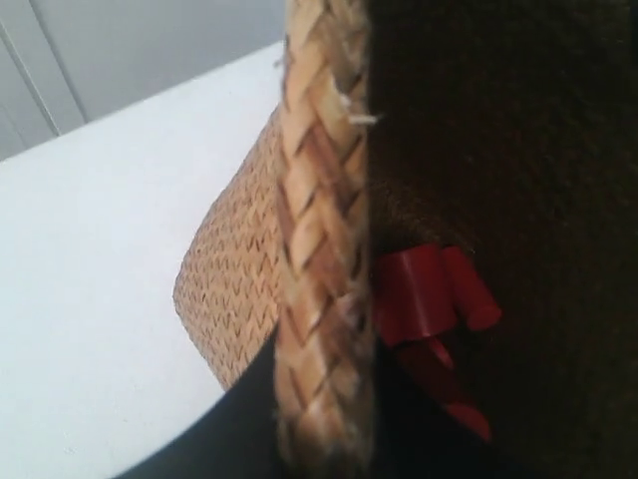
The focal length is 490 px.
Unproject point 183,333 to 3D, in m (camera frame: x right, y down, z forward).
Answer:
(-0.114, 0.100, 0.422)

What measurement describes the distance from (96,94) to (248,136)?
19.7 cm

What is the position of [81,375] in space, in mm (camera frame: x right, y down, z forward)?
(-190, 127, 399)

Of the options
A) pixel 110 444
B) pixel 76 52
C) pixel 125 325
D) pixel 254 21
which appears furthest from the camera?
pixel 254 21

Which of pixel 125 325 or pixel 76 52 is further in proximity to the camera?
pixel 76 52

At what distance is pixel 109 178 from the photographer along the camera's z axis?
552 millimetres

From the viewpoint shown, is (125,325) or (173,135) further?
(173,135)

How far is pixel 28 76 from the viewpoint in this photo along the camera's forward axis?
1.791 feet

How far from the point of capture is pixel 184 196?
52.8 cm

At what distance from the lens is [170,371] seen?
0.400 m

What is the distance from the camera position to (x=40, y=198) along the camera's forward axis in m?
0.536

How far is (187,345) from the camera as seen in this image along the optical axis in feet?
1.360

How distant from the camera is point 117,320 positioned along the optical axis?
0.432 metres

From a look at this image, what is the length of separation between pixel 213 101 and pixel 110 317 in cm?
31.2

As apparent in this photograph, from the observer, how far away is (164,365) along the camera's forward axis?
0.403 m

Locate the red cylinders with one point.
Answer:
(429, 293)

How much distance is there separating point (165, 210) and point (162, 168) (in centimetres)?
6.5

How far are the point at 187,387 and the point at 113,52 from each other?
413 millimetres
